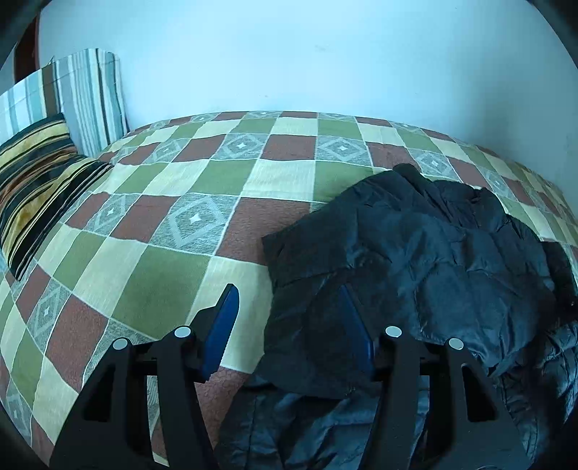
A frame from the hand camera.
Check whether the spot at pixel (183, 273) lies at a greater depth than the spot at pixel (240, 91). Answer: no
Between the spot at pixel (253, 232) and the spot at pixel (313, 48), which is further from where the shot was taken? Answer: the spot at pixel (313, 48)
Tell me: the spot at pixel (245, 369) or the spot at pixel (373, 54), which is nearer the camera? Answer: the spot at pixel (245, 369)
